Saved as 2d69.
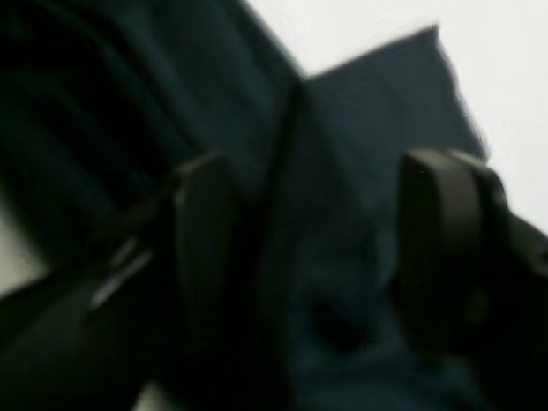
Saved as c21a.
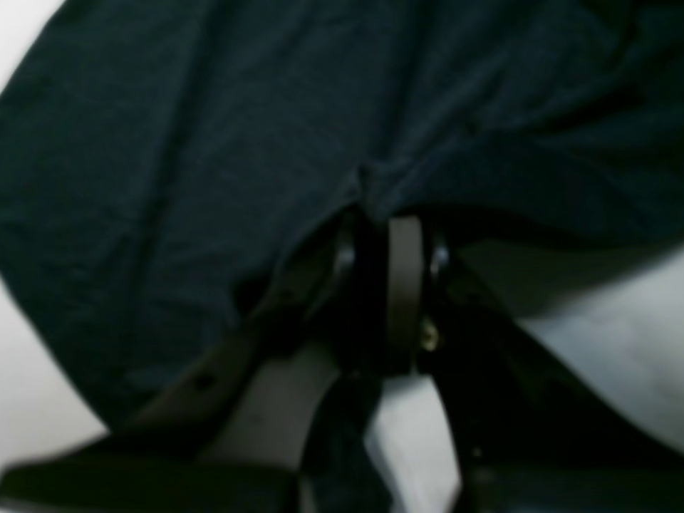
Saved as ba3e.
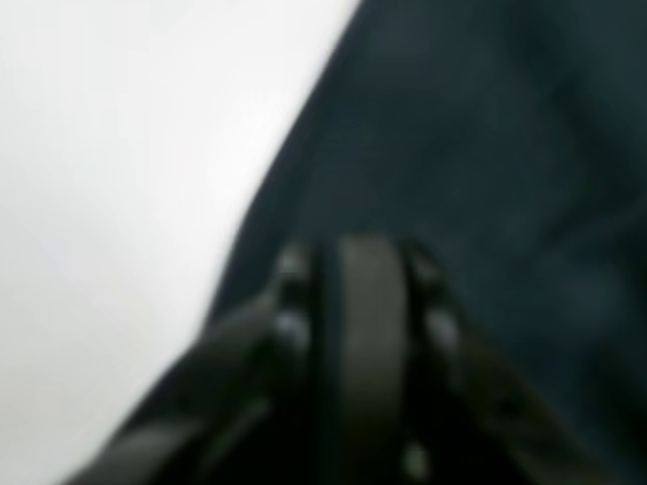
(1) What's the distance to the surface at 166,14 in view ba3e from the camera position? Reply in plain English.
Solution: It's roughly 16.8 centimeters from the lens.
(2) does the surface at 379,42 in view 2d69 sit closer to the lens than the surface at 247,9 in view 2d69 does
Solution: nope
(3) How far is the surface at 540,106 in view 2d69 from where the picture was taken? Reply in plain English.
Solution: Maybe 37.8 centimeters.
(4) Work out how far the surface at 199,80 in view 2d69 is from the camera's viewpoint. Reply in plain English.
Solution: Estimated at 21.0 centimeters.
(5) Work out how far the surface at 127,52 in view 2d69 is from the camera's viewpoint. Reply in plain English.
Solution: Somewhere near 19.4 centimeters.
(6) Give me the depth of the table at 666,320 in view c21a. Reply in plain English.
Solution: Estimated at 15.7 centimeters.
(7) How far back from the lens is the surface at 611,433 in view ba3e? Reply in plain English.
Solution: It's 14.2 centimeters away.
